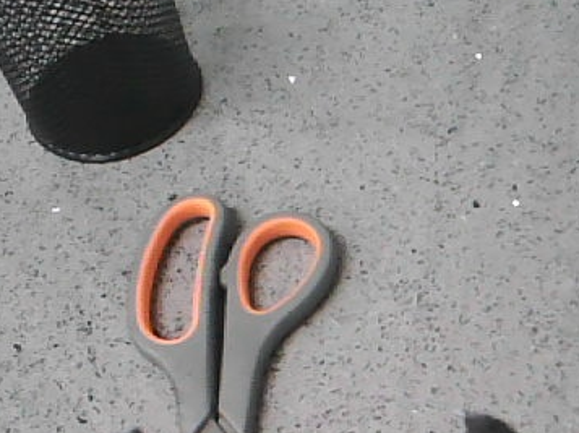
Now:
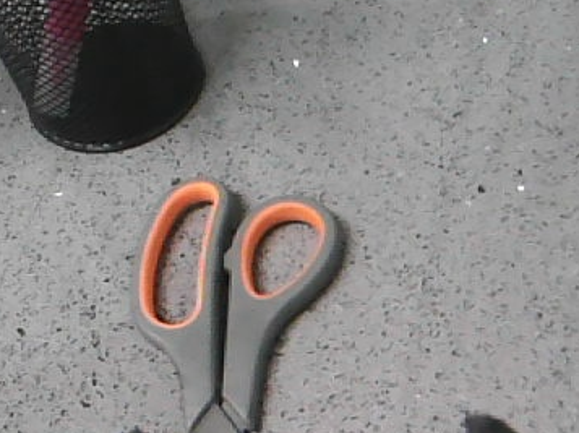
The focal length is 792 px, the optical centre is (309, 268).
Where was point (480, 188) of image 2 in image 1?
[475, 204]
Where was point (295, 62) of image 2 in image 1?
[291, 78]
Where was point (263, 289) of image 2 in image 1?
[259, 304]
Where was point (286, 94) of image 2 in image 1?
[282, 110]
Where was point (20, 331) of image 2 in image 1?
[17, 347]
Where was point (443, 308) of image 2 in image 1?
[438, 323]
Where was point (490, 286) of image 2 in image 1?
[485, 301]
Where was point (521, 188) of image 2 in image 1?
[516, 203]
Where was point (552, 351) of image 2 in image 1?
[547, 365]
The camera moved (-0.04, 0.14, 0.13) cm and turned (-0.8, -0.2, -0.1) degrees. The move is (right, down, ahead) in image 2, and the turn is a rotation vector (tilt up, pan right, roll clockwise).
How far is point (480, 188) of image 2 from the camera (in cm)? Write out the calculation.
In image 1: (475, 204)
Lens distortion: small
Without the rotation = (475, 204) rotated by (0.8, 0.2, 0.1) degrees = (478, 193)
Parallax in y = 193 - 188 = 5 px, too small to triangulate
Estimated depth: about 31.2 cm
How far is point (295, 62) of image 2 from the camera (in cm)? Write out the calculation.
In image 1: (291, 78)
Lens distortion: small
Without the rotation = (291, 78) rotated by (0.8, 0.2, 0.1) degrees = (294, 66)
Parallax in y = 66 - 62 = 4 px, too small to triangulate
Estimated depth: about 36.6 cm
